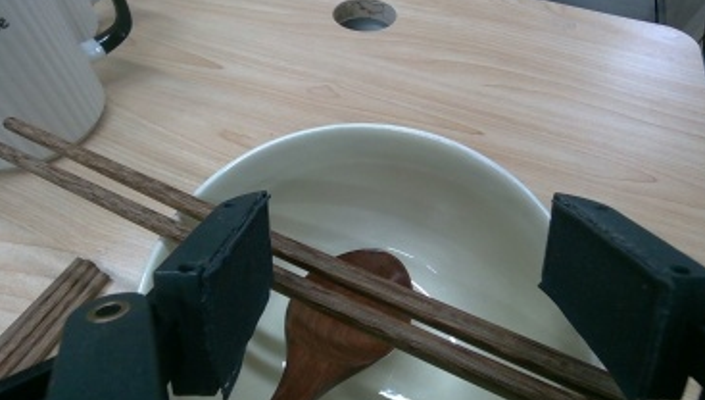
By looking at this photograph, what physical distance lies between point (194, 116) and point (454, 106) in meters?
0.16

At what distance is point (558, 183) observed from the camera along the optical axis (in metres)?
0.22

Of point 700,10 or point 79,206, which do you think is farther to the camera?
point 700,10

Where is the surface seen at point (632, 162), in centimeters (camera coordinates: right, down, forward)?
(16.0, -2.1, 23.0)

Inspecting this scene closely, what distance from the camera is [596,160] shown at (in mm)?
230

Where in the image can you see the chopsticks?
(350, 279)

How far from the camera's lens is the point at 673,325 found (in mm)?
63

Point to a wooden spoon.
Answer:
(337, 331)

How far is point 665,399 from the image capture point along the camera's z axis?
0.07m

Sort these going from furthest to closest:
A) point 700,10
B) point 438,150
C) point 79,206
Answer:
1. point 700,10
2. point 79,206
3. point 438,150

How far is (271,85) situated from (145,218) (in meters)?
0.18

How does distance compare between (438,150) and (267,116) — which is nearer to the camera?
(438,150)

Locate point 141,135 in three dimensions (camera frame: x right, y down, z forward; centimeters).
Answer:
(-12.1, -3.7, 24.3)

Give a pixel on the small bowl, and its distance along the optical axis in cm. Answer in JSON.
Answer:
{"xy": [388, 183], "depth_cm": 15.9}

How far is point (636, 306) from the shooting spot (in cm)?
6.8

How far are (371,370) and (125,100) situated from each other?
218 mm

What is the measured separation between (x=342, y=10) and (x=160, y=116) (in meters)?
0.17

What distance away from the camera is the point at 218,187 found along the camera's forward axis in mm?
135

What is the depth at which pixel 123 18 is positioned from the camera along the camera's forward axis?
10.03 inches

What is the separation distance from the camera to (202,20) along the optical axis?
0.32 m
